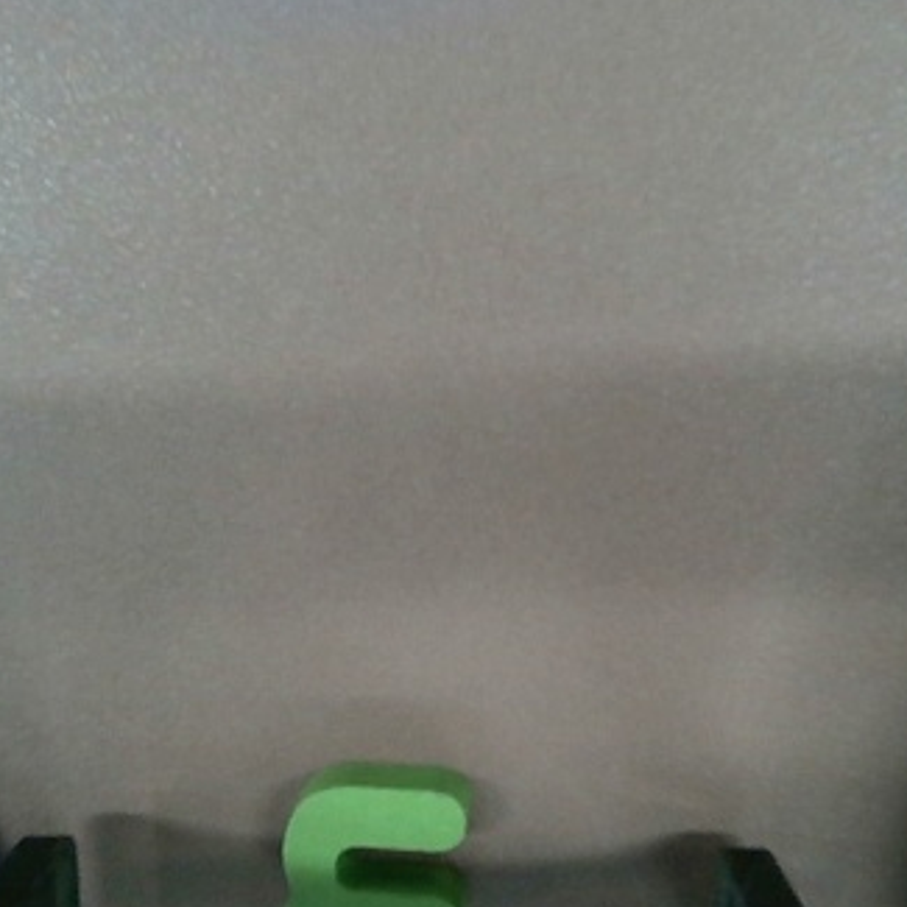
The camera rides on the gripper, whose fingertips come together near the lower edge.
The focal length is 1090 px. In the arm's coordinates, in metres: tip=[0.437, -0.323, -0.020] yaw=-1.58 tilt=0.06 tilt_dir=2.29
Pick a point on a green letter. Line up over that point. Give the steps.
Green letter: pixel (378, 860)
Going straight down, the gripper lands at: (398, 898)
Offset right in the image ~ -0.001 m
Offset up in the image ~ 0.013 m
Image right, in the arm's axes = (cos(yaw), sin(yaw)) = (cos(-1.58), sin(-1.58)) = (-0.009, -1.000)
Image up, in the arm's axes = (-sin(yaw), cos(yaw)) = (1.000, -0.009)
Move = offset right * image right + offset up * image up = -0.001 * (-0.009, -1.000) + 0.013 * (1.000, -0.009) = (0.013, 0.001) m
Goal = tip + move = (0.437, -0.323) + (0.013, 0.001) = (0.450, -0.322) m
Distance to move = sqrt(0.013**2 + 0.001**2) = 0.013 m
Already lined up (within 0.02 m)? 0.013 < 0.02, so yes
